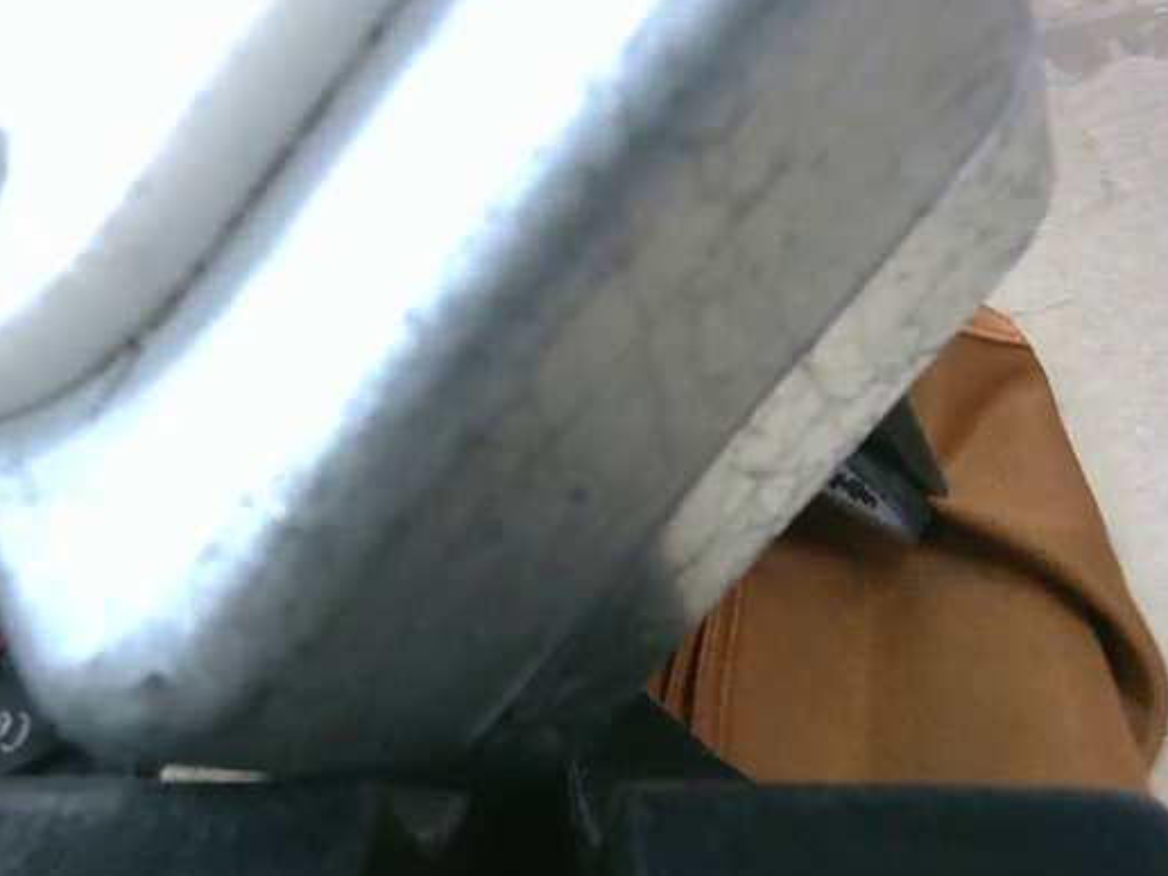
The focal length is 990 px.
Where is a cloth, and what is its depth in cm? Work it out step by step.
Position in the image: (942, 659)
Opposite edges: (827, 505), (1144, 786)
Apparent span = √((1144 − 827)² + (786 − 505)²) = 424 px
True span ≈ 6.9 cm
Distance from the camera = focal length × true span / apparent span = 990 × 6.9 / 424 = 16.1 cm
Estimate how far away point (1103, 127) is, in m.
0.232
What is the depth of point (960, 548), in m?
0.181
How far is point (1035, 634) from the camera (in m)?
0.168
